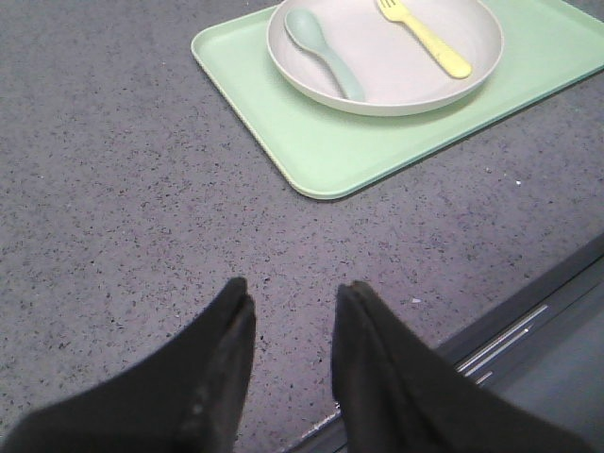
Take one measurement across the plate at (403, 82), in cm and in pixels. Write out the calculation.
Real size ~ 20.6 cm
Edge pixels: (272, 58), (500, 58)
Apparent size = 500 - 272 = 228 px
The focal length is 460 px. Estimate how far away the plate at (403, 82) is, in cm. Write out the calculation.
Distance = focal length * real size / apparent size = 460 * 20.6 / 228 = 41.6 cm
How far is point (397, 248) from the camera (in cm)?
33.2
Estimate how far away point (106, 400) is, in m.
0.065
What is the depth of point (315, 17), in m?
0.494
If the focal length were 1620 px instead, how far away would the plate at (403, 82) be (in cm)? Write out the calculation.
Distance = focal length * real size / apparent size = 1620 * 20.6 / 228 = 146.4 cm
